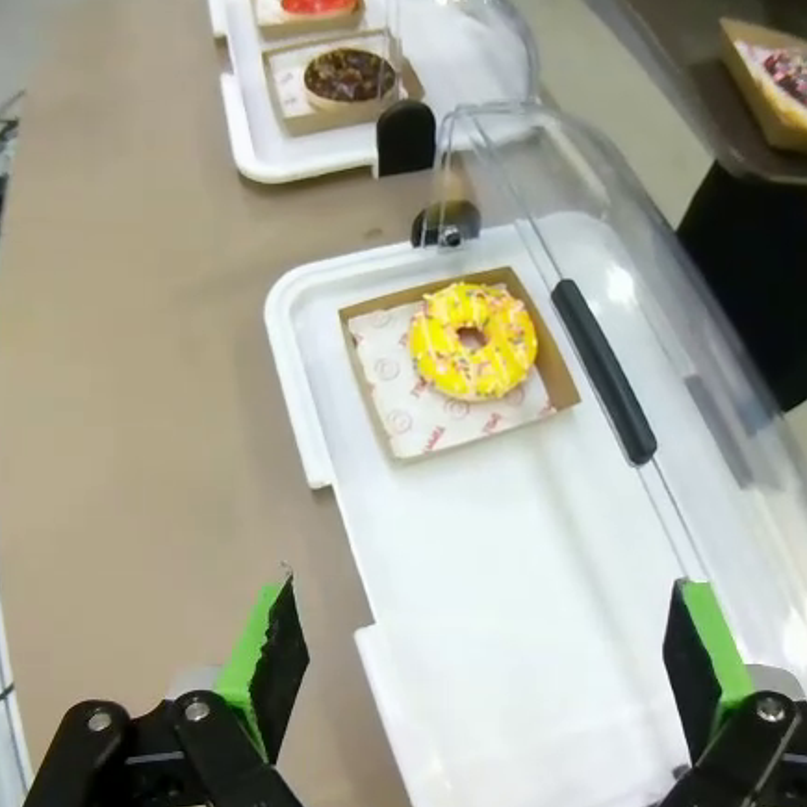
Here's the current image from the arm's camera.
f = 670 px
Estimate how far the yellow sprinkled donut located at (462, 370) lies from the cardboard box located at (550, 392) in the physical scene. Measure in centimeters. A rough figure will do. Format: JSON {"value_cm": 7}
How wide is the yellow sprinkled donut where the fingers would close on it (centimeters)? A rough figure will do. Format: JSON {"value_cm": 9}
